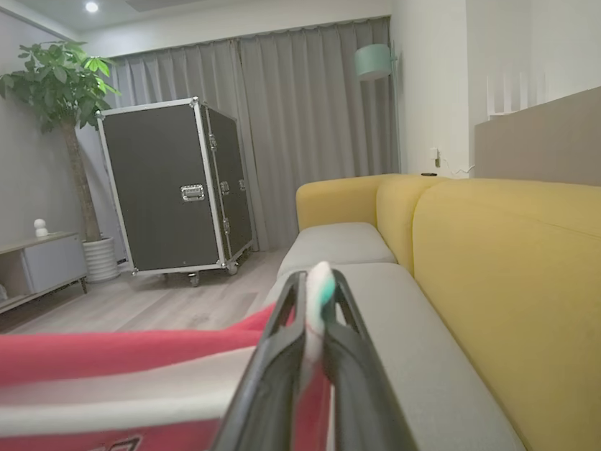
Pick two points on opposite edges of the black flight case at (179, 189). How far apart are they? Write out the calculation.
Real size ~ 123.0 cm
Edges: (161, 102), (199, 279)
Size in the image = sqrt((199 - 161)**2 + (279 - 102)**2) = 181 px
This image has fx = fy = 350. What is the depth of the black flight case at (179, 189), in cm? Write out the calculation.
Depth = focal length * real size / size in the image = 350 * 123.0 / 181 = 237.8 cm
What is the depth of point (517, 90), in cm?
143.3
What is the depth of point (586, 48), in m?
1.123
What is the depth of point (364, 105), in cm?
326.9
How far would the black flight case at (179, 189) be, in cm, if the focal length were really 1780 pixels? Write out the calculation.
Depth = focal length * real size / size in the image = 1780 * 123.0 / 181 = 1209.6 cm
